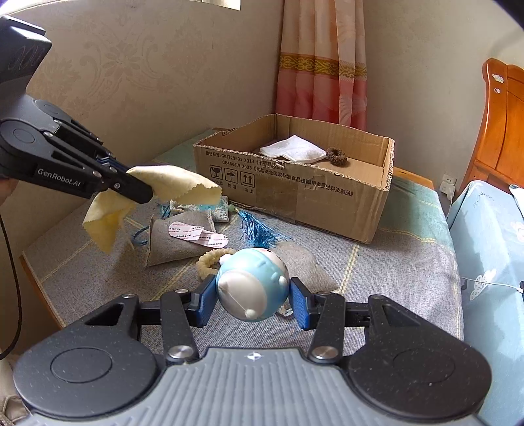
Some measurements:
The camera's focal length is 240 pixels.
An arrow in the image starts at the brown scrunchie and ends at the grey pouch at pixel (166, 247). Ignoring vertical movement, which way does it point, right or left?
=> Left.
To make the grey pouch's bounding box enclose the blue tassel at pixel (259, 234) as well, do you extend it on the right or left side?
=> Right.
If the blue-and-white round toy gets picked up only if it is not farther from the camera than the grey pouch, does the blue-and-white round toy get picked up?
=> Yes.
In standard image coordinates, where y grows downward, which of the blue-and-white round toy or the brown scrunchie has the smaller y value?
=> The brown scrunchie.
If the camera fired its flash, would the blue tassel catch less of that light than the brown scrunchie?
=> No.
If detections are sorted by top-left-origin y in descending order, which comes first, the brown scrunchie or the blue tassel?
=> The blue tassel.
